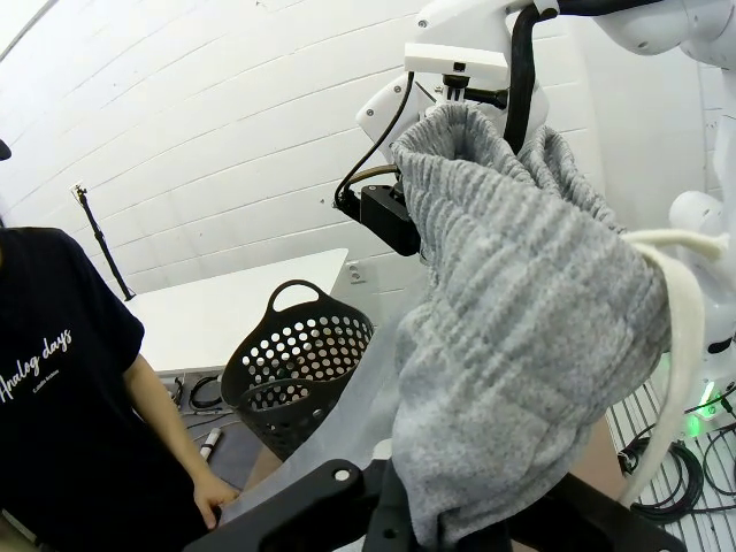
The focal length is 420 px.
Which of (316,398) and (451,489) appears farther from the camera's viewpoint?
(316,398)

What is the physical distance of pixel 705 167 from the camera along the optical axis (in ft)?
4.626

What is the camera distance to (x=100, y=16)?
148.0 centimetres

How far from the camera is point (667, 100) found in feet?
4.336

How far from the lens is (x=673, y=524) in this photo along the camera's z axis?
45.2 centimetres

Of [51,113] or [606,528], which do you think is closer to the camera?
[606,528]

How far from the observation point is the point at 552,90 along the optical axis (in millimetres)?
1460

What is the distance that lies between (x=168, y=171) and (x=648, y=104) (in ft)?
7.344

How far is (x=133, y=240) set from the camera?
209.8cm

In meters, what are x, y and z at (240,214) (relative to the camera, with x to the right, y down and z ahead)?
(-0.608, -0.326, 1.913)

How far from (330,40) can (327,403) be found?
1.518 metres

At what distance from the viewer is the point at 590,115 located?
4.724 feet

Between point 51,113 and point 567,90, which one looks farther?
point 51,113

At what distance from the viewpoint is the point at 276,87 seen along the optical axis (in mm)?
1618

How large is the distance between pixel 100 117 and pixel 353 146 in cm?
138.9

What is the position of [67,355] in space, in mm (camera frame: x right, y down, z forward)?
(-403, 98, 450)

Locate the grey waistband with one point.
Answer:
(506, 309)

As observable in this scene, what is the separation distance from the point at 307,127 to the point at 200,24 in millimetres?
714
